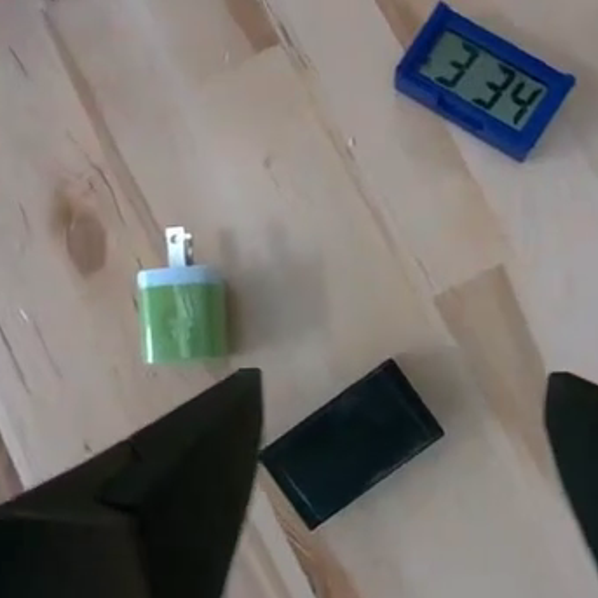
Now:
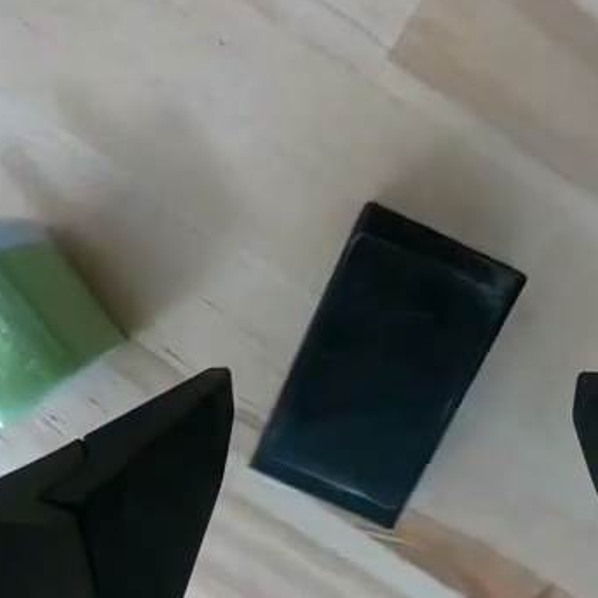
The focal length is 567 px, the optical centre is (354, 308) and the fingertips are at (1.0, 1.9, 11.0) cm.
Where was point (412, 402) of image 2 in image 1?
[359, 466]
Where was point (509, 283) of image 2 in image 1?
[435, 433]
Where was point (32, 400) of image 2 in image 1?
[180, 359]
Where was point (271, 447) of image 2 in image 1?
[277, 451]
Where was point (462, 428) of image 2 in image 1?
[371, 500]
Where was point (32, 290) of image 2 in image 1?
[212, 310]
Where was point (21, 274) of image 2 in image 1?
[213, 300]
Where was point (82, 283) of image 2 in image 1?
[225, 315]
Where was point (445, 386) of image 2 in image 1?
[379, 466]
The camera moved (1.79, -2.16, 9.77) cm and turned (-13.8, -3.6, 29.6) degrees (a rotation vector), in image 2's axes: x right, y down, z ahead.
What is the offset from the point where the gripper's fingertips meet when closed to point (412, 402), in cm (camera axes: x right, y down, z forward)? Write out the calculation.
In image 1: (359, 466)
Lens distortion: small
With the camera's turn undone = (359, 466) rotated by (13.8, 3.6, -29.6) degrees = (434, 301)
Disparity in y = 301 - 402 = -101 px
Pixels from centre = 301 - 308 = -7 px
Depth = (focal length * move down - pixels from centre * move ahead) / disparity = (567 * (-2.16) - (-7) * 9.77) / (-101) = (-1224.72 - (-68.39)) / (-101) = -1156.33 / (-101) = 11.4 cm
Right of the camera = (x - centre x) * depth / focal length = (412 - 354) * 11.4 / 567 = 1.2 cm
Down from the camera = (y - centre y) * depth / focal length = (402 - 308) * 11.4 / 567 = 1.9 cm
Offset = (right, down, depth) - fingertips = (1.2, 1.9, 11.4) - (1.0, 1.9, 11.0) = (0.2, 0.0, 0.4) cm
Would the fingertips close on that exact spot? yes
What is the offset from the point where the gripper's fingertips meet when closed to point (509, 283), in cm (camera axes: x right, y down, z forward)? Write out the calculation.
In image 1: (435, 433)
Lens distortion: small
With the camera's turn undone = (435, 433) rotated by (13.8, 3.6, -29.6) degrees = (486, 236)
Disparity in y = 236 - 283 = -47 px
Pixels from centre = 236 - 308 = -72 px
Depth = (focal length * move down - pixels from centre * move ahead) / disparity = (567 * (-2.16) - (-72) * 9.77) / (-47) = (-1224.72 - (-703.44)) / (-47) = -521.28 / (-47) = 11.1 cm
Right of the camera = (x - centre x) * depth / focal length = (509 - 354) * 11.1 / 567 = 3.0 cm
Down from the camera = (y - centre y) * depth / focal length = (283 - 308) * 11.1 / 567 = -0.5 cm
Offset = (right, down, depth) - fingertips = (3.0, -0.5, 11.1) - (1.0, 1.9, 11.0) = (2.0, -2.4, 0.1) cm
Would the fingertips close on that exact spot? no
